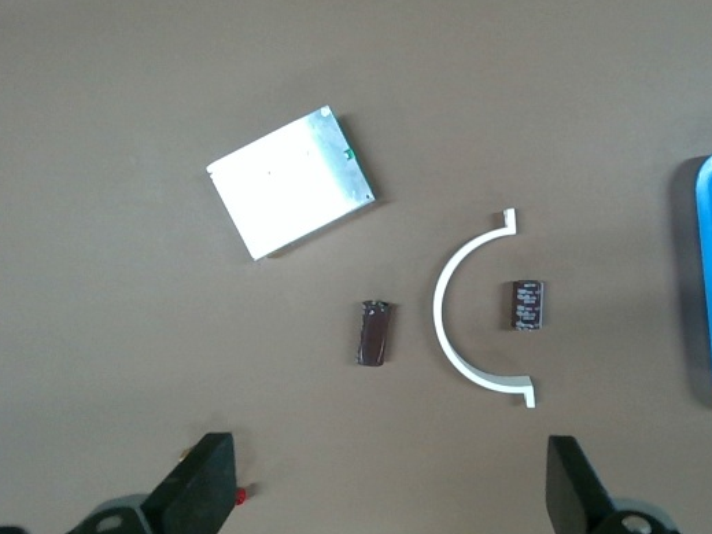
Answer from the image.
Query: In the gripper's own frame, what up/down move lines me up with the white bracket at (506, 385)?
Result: 9.2 cm down.
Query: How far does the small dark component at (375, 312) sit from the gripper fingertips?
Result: 36.3 cm.
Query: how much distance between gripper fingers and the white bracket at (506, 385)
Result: 38.6 cm.
